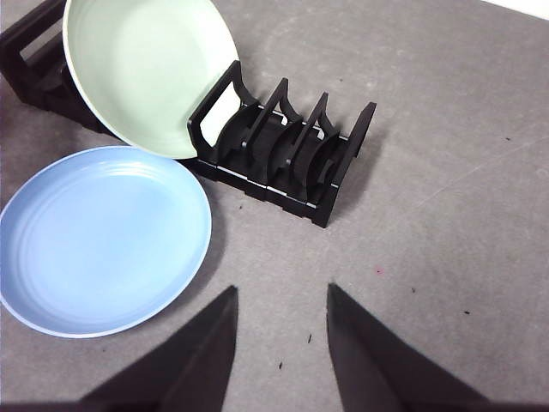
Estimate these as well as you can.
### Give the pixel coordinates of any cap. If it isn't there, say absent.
absent

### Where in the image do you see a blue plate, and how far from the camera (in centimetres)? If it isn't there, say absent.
[99, 236], 38.5 cm

